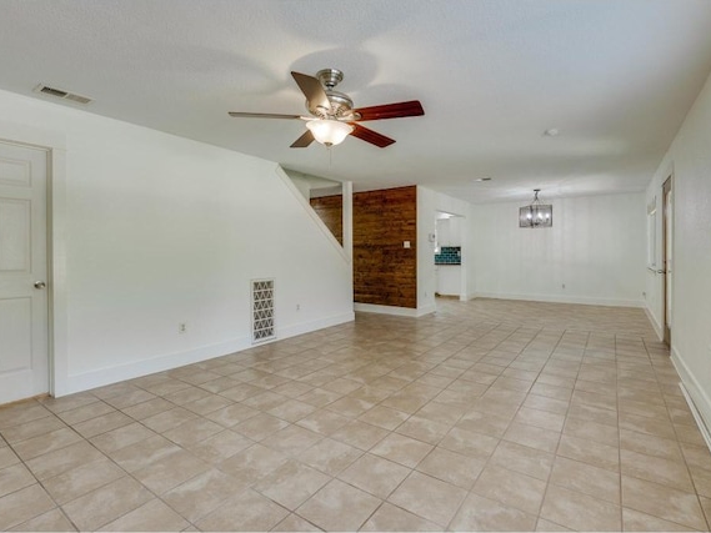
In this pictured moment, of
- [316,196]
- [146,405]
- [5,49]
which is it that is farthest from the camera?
[316,196]

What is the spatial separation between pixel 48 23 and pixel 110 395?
2.71 metres

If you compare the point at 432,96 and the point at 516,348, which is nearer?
the point at 432,96

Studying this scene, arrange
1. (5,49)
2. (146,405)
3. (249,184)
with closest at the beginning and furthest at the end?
(5,49), (146,405), (249,184)

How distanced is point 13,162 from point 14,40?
1180 mm

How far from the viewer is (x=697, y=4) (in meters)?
1.91

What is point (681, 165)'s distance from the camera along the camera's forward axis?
3.75 m

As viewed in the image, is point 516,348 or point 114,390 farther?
point 516,348

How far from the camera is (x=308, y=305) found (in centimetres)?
572

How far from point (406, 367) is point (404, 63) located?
2.84 metres

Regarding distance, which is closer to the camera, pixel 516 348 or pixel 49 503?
pixel 49 503

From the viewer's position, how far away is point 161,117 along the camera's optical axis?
338 cm

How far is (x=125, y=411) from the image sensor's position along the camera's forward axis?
2.84 m

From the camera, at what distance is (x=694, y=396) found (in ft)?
10.0

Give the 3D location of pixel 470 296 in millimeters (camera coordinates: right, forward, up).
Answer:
(2788, 9225, -727)

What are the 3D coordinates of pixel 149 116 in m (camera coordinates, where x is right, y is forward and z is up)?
(-1.87, 3.35, 1.36)

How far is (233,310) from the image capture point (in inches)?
179

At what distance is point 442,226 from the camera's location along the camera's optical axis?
9.79 metres

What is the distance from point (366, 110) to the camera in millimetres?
2399

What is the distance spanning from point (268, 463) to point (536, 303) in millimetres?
7843

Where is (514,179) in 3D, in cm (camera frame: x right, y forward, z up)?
(260, 625, 144)

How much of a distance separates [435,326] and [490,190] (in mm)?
3036

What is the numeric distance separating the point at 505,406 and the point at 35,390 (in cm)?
384
